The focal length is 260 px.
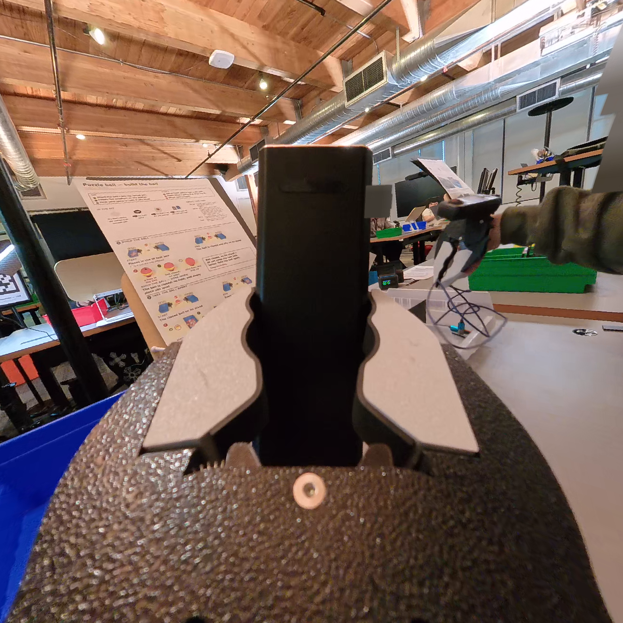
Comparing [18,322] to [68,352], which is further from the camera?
[18,322]

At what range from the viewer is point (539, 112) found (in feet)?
10.122

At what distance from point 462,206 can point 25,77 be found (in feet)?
15.688

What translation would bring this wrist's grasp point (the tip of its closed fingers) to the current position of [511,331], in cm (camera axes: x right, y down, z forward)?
(45.0, 5.6, 44.4)

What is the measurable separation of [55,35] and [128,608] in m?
4.917

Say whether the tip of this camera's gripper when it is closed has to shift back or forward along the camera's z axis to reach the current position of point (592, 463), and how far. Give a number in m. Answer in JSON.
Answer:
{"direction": "forward", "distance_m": 0.143}

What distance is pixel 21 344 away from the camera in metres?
1.347

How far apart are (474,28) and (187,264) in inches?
156.92

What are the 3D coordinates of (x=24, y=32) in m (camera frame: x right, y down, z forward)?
(-2.995, -2.914, 2.727)

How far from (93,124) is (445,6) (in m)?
5.222

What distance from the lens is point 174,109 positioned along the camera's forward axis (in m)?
4.646

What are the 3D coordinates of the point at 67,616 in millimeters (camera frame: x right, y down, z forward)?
(-34, 42, 36)

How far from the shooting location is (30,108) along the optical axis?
3.690 meters

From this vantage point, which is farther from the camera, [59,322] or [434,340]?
[59,322]

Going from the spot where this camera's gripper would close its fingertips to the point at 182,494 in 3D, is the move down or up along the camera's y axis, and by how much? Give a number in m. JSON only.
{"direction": "down", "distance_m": 0.044}

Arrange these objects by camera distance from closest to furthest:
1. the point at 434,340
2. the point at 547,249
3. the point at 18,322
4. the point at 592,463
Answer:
the point at 434,340 → the point at 592,463 → the point at 547,249 → the point at 18,322

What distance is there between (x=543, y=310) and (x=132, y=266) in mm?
926

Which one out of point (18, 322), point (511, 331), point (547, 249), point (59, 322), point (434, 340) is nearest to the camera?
point (434, 340)

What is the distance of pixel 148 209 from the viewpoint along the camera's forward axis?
56.7 cm

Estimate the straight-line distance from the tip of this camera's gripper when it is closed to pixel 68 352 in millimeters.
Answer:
860

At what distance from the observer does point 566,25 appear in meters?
3.438

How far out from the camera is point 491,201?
450mm

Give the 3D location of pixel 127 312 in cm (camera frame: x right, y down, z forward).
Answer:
(-111.8, 0.7, 158.9)

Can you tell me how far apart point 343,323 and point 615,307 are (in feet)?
2.663

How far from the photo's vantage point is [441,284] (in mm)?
529

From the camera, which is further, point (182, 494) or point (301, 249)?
point (301, 249)

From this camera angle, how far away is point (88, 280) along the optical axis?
1.398 m
